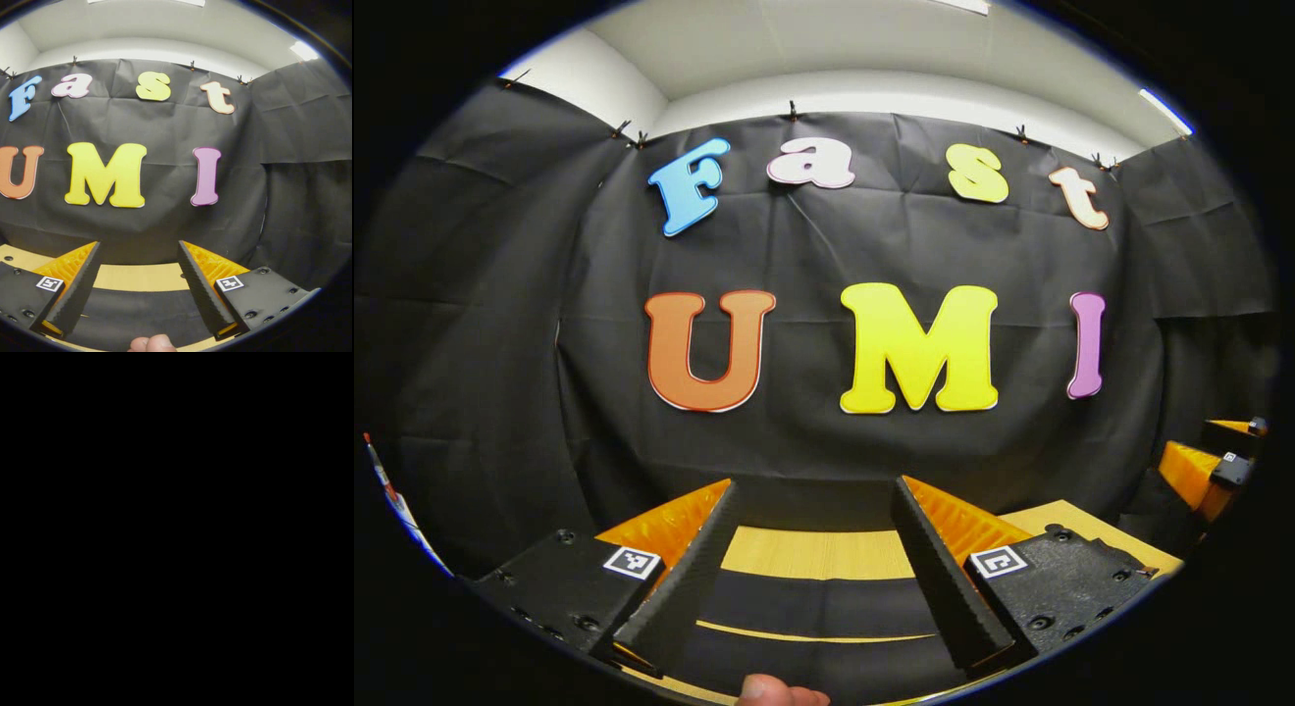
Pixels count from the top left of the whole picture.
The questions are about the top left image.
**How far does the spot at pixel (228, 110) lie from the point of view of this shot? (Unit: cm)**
About 107.2cm.

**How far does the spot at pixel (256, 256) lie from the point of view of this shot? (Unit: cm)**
About 88.5cm.

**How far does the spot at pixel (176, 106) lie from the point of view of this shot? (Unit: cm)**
About 91.8cm.

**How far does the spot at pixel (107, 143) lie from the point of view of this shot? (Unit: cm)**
About 68.1cm.

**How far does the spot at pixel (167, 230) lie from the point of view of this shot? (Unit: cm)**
About 69.6cm.

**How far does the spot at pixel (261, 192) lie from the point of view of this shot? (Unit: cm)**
About 95.6cm.

